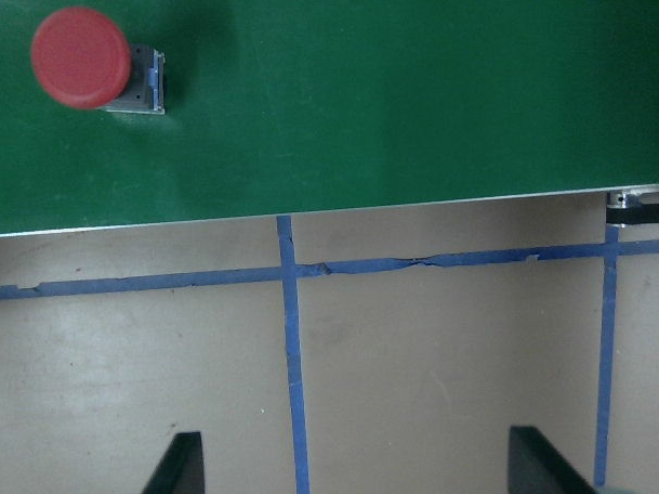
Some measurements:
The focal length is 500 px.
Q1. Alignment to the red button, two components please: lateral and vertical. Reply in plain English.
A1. Centering the claw on the red button means moving it 107 mm left and 139 mm up.

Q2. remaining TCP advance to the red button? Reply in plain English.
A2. The red button lies ahead of the gripper tips, along the gripper axis, by 55 mm.

